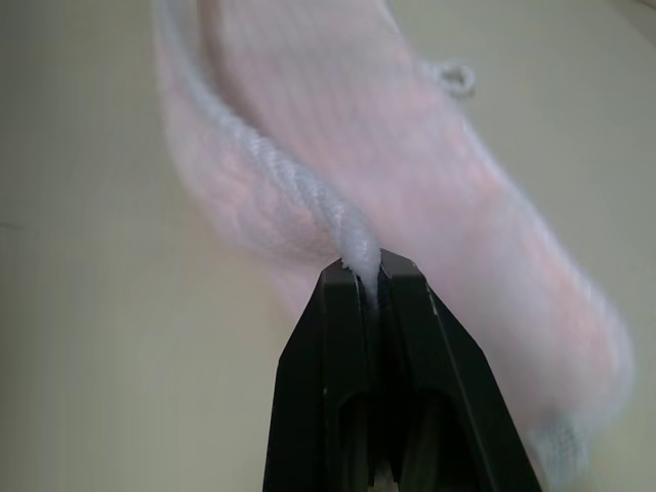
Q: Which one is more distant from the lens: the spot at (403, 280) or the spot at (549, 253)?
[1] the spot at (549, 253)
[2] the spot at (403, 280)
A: 1
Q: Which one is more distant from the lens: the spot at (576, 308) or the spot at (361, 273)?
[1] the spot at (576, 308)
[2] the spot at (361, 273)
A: 1
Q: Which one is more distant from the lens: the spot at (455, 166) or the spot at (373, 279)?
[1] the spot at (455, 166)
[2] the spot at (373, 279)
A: 1
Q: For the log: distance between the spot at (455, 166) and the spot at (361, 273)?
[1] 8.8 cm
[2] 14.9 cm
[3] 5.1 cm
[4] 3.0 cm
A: 2
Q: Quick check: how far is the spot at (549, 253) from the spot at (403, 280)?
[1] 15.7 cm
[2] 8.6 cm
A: 1
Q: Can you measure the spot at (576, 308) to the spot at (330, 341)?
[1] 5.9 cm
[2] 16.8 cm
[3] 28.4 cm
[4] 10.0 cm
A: 2
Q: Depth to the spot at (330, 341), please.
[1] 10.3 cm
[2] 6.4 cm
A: 2
